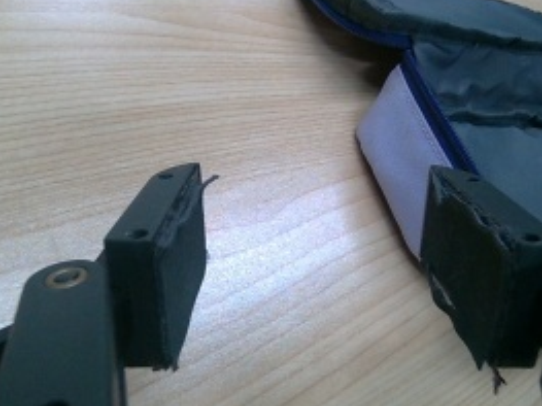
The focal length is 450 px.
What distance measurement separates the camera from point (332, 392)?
147 millimetres

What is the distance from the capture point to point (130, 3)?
20.5 cm

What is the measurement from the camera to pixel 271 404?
0.14 meters

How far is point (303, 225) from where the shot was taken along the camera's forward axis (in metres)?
0.18

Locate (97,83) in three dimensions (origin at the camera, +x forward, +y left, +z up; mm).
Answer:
(176, 67, 46)

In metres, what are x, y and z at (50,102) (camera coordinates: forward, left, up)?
(0.165, 0.080, 0.037)

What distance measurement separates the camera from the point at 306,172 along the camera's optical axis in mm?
191

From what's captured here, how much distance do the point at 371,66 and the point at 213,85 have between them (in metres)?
0.10

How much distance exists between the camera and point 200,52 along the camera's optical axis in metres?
0.20

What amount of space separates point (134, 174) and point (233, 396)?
0.272 ft

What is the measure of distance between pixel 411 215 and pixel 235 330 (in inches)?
3.35

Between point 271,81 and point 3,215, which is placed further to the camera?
point 271,81

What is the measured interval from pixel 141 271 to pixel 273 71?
6.35 inches

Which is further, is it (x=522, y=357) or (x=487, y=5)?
(x=487, y=5)

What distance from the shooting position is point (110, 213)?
15.1 centimetres

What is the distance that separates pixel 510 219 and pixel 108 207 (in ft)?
0.40

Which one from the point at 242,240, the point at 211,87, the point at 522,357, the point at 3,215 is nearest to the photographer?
the point at 522,357

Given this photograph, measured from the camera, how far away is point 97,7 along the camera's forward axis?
7.71 inches

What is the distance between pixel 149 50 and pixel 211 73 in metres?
0.03

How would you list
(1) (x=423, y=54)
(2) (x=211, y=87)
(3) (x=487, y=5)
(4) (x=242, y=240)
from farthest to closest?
1. (3) (x=487, y=5)
2. (1) (x=423, y=54)
3. (2) (x=211, y=87)
4. (4) (x=242, y=240)

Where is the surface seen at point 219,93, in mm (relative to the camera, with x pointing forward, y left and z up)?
(196, 22, 48)

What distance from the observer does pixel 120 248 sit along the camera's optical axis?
0.08 metres
